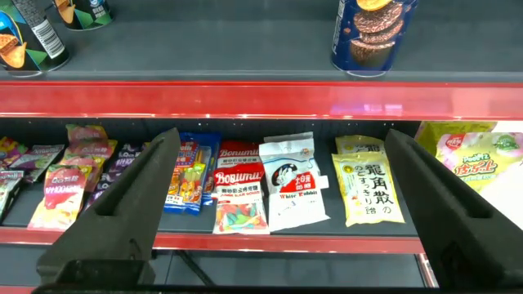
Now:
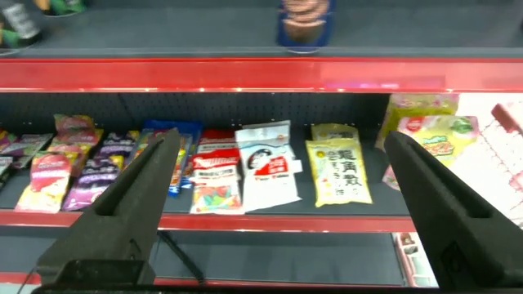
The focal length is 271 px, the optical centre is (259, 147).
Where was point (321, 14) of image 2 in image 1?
[394, 35]
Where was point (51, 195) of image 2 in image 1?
[65, 212]
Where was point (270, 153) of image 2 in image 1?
[295, 168]
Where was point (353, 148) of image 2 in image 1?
[381, 162]
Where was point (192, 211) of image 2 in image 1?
[215, 230]
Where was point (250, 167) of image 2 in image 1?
[275, 183]
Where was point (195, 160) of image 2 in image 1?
[217, 175]
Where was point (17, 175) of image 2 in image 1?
[29, 190]
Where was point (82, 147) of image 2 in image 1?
[96, 160]
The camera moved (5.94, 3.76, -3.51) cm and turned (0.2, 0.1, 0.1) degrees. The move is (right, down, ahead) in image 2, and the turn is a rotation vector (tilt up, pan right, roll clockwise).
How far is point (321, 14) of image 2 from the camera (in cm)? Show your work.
In image 1: (394, 35)
Lens distortion: small
With the camera's turn undone = (394, 35) rotated by (-0.2, -0.1, -0.1) degrees = (393, 36)
Disparity in x = 393 - 321 = 72 px
Pixels from centre = 393 - 259 = 134 px
Depth = (focal length * move right - pixels from centre * move ahead) / disparity = (271 * 5.94 - 134 * (-3.51)) / 72 = (1609.74 - (-470.34)) / 72 = 2080.08 / 72 = 28.9 cm
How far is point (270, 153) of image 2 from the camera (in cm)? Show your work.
In image 1: (295, 168)
Lens distortion: small
With the camera's turn undone = (295, 168) rotated by (-0.2, -0.1, -0.1) degrees = (295, 169)
Disparity in x = 295 - 270 = 25 px
Pixels from centre = 295 - 259 = 36 px
Depth = (focal length * move right - pixels from centre * move ahead) / disparity = (271 * 5.94 - 36 * (-3.51)) / 25 = (1609.74 - (-126.36)) / 25 = 1736.1 / 25 = 69.4 cm
